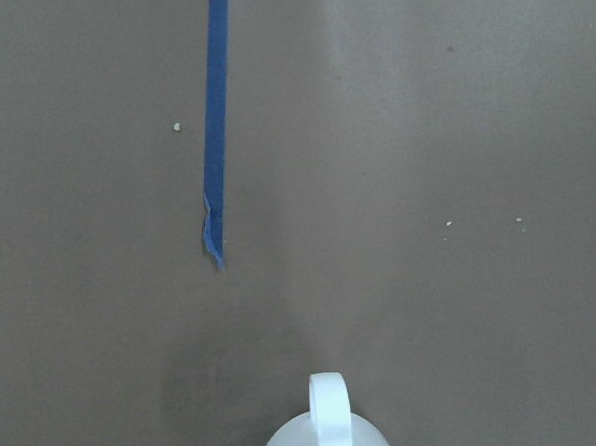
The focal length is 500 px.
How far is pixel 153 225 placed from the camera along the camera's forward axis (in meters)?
0.249

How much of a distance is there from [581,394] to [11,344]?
0.285m

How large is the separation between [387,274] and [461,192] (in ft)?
0.191

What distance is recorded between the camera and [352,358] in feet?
0.820

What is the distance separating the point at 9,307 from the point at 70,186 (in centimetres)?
6.5

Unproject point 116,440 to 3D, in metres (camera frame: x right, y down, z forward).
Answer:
(-0.087, 0.104, 0.241)

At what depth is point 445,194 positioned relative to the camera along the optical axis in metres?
0.257

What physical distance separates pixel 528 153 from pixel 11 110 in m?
0.266

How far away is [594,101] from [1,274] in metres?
0.317

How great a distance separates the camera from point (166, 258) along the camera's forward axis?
24.8 cm

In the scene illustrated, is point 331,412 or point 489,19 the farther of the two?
point 489,19

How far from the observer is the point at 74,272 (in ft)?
0.806

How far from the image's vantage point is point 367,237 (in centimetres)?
25.4

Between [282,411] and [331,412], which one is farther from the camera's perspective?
[282,411]

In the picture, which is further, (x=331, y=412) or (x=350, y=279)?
(x=350, y=279)

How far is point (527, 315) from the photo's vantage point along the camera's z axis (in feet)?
0.840

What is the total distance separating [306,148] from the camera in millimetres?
255

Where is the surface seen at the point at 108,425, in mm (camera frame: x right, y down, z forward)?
(-91, 97, 242)

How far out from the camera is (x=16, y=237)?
0.245 meters

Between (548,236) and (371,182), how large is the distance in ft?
0.319

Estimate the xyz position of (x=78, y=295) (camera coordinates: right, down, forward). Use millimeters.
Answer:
(-107, 35, 245)
